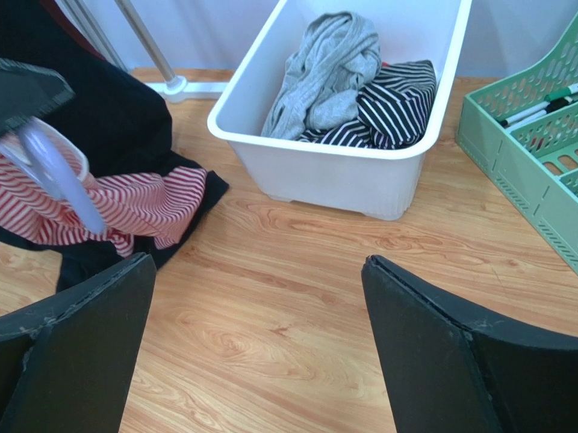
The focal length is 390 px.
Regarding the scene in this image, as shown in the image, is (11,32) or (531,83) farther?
(531,83)

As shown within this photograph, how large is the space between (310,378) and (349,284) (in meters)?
0.128

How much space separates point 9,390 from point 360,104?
1.635ft

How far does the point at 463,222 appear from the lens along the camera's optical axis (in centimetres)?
53.2

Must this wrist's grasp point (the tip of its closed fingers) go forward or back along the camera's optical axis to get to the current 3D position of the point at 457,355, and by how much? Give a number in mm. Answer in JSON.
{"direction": "back", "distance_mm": 71}

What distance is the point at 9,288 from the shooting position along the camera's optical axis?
0.635 meters

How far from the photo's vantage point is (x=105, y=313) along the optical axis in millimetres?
100

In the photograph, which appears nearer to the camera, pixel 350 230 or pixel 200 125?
pixel 350 230

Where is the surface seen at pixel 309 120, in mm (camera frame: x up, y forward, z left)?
(123, 501, -25)

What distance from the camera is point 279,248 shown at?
0.568 m

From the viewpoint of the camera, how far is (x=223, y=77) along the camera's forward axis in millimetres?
835

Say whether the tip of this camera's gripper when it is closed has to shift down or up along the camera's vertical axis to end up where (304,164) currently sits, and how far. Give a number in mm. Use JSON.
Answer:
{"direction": "up", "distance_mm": 79}

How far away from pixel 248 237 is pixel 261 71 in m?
0.251

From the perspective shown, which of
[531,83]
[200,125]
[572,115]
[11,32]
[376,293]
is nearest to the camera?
[376,293]

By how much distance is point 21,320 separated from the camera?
0.255 ft

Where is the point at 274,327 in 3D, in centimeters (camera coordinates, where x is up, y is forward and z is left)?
(-14.4, 50.5, 2.0)

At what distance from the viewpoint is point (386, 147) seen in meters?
0.496

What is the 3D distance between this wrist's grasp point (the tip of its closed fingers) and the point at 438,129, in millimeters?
325

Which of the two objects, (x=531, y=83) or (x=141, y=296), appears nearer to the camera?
(x=141, y=296)

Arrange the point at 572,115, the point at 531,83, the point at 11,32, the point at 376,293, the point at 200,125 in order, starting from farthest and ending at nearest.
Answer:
1. the point at 200,125
2. the point at 531,83
3. the point at 572,115
4. the point at 11,32
5. the point at 376,293

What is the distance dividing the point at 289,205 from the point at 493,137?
11.36 inches

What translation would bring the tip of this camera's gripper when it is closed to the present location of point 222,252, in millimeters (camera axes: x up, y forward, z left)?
(-38, 436, 89)

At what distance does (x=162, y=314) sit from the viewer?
1.798 feet

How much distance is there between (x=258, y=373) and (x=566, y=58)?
0.581 meters

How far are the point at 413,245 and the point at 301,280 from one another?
6.17 inches

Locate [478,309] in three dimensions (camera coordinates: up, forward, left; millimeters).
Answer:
(-21, 93, -44)

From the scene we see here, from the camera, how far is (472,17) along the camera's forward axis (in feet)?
2.003
